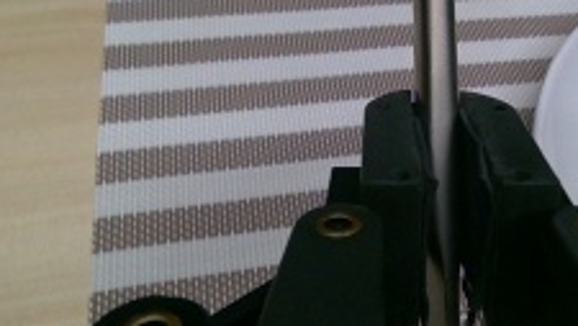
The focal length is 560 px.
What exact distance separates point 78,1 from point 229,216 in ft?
0.364

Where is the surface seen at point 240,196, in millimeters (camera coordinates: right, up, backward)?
(-15, -10, -186)

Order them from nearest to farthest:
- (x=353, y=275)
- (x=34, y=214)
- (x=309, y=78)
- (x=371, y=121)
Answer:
(x=353, y=275) < (x=371, y=121) < (x=34, y=214) < (x=309, y=78)

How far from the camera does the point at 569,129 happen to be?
0.177 meters

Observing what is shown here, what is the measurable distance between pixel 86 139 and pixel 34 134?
16mm

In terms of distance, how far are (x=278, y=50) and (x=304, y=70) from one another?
0.014 m

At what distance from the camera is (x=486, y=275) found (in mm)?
80

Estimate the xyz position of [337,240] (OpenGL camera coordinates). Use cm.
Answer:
(0.6, -1.0, -7.1)

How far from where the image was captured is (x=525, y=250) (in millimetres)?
77

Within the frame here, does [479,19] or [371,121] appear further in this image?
[479,19]

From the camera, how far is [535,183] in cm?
7.4

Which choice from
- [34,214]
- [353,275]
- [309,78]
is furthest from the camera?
[309,78]

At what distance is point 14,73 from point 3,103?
1.3 cm

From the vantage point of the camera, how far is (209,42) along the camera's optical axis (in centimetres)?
21.7

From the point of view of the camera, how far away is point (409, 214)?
0.079 meters

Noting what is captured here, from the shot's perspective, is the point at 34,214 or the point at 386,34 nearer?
the point at 34,214

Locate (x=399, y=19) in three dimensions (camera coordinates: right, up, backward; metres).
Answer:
(0.045, 0.059, -0.220)

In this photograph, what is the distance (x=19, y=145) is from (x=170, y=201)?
0.054 meters

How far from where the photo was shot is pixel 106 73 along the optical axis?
0.692 ft

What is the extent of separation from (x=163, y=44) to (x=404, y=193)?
16.0 cm

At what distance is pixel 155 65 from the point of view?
212 millimetres

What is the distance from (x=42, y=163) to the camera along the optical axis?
0.639ft

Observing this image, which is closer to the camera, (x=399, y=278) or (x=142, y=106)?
(x=399, y=278)
